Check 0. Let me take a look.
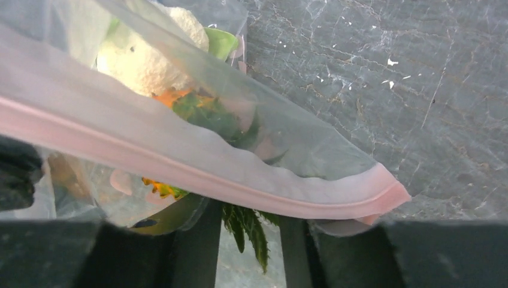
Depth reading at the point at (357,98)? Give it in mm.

277

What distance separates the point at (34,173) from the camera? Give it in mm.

63

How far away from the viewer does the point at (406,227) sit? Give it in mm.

34

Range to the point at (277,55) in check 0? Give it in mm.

301

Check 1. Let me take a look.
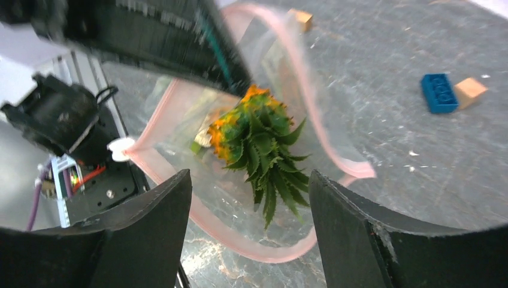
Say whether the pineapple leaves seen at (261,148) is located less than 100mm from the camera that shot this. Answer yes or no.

no

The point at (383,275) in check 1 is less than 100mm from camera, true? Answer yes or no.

yes

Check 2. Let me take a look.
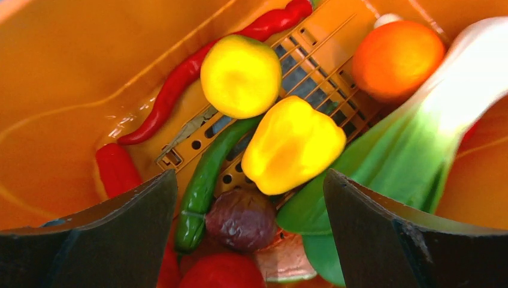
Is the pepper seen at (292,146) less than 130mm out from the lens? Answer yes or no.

no

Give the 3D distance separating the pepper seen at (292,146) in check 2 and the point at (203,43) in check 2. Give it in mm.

134

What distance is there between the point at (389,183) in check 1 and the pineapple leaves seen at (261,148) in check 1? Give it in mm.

209

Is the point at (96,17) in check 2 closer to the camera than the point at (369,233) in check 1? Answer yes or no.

no

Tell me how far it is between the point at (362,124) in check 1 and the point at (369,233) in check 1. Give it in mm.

361

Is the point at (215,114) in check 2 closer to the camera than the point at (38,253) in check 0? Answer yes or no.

no

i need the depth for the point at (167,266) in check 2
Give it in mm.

214

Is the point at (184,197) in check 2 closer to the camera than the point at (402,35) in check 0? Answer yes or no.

yes

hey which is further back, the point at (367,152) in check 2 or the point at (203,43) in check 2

point at (203,43) in check 2

